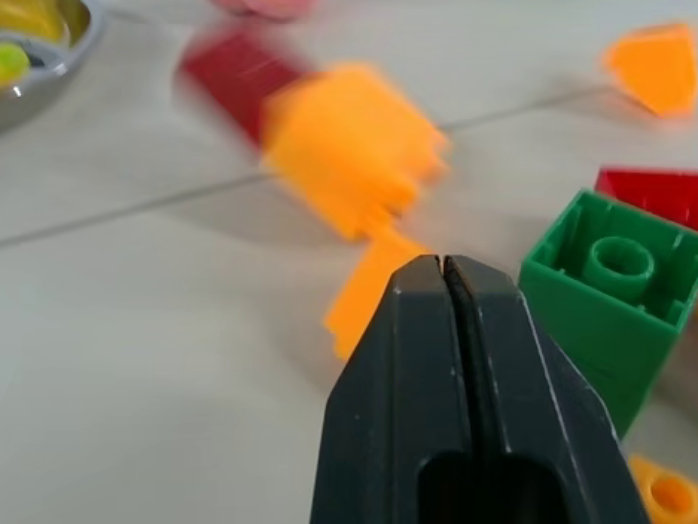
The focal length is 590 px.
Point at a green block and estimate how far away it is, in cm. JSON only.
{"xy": [612, 279], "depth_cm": 13.4}
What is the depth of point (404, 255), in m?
0.154
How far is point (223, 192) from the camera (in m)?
0.197
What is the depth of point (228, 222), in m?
0.187
